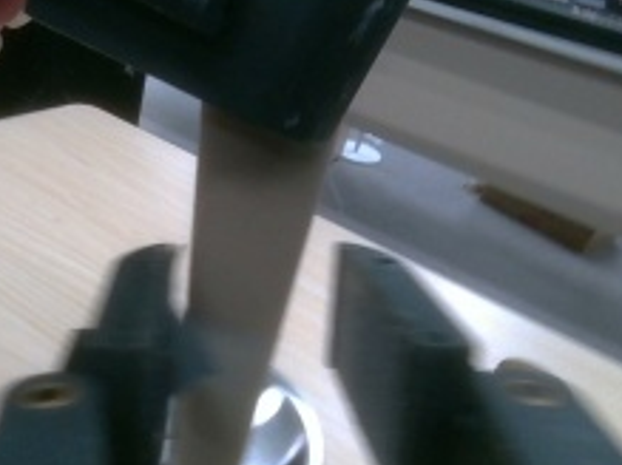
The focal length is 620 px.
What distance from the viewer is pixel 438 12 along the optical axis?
150.3 centimetres

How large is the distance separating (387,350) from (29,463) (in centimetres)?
4.9

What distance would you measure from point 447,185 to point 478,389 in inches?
96.57

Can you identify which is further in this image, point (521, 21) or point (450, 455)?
point (521, 21)

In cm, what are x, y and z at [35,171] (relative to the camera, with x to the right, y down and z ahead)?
(-25.1, -5.7, 53.3)

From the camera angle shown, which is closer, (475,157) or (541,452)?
(541,452)

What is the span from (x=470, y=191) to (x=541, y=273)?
527mm

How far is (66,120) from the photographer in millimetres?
635

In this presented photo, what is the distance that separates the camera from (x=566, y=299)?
196.7 centimetres

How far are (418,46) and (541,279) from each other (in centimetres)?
85.0

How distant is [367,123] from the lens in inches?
69.74

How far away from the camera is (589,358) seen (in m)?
0.52

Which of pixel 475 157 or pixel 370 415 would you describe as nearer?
pixel 370 415

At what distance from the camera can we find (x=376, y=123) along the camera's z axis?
176.1 centimetres

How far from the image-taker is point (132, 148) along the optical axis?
0.62 m

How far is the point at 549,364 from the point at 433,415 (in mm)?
455

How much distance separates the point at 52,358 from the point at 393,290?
31.9cm

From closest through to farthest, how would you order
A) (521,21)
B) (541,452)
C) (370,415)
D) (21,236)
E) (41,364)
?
(541,452), (370,415), (41,364), (21,236), (521,21)

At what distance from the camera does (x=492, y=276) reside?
197.3cm

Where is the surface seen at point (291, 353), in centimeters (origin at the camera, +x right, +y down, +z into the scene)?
(-1.5, 8.2, 42.3)

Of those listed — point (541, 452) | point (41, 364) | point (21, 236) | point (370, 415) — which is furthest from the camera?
point (21, 236)

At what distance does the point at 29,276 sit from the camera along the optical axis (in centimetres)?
41.1

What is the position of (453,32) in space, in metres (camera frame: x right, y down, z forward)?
(0.330, -0.480, 1.580)
